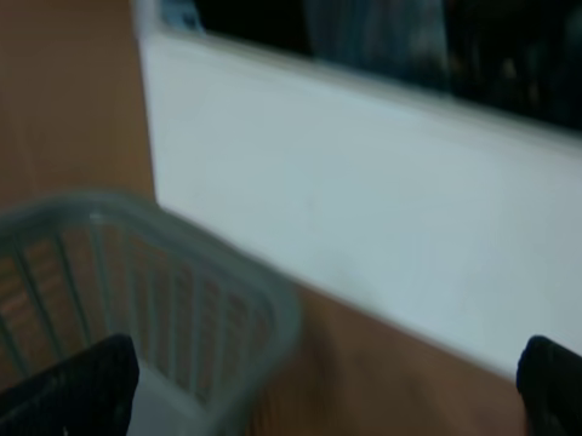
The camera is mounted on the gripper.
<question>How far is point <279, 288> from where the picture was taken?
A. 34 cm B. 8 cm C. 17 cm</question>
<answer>A</answer>
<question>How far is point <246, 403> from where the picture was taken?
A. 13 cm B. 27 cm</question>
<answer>B</answer>
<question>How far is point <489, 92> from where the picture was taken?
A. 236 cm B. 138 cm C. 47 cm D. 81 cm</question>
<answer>C</answer>
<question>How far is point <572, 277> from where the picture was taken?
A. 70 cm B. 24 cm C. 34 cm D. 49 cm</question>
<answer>D</answer>
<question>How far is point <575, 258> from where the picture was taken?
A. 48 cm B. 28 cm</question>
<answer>A</answer>
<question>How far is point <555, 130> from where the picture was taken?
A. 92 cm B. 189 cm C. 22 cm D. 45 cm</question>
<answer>D</answer>
